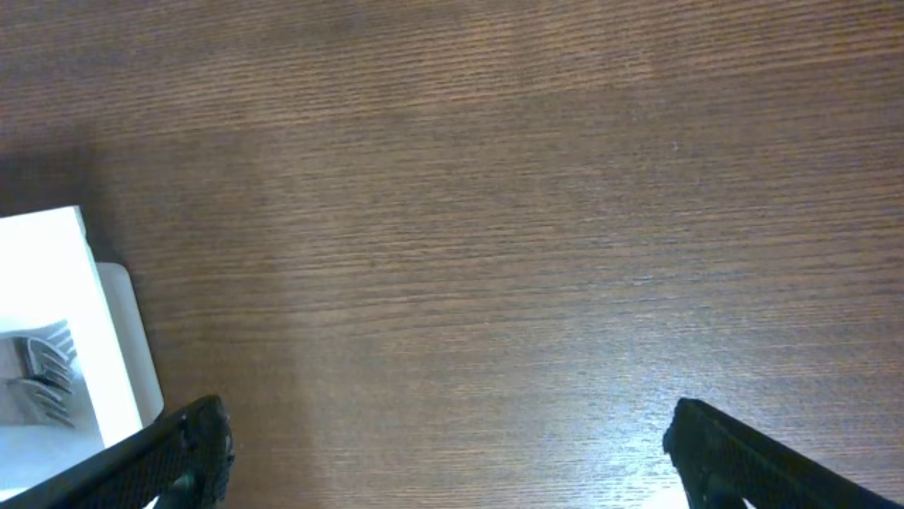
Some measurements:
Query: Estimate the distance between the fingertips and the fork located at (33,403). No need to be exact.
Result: About 26 centimeters.
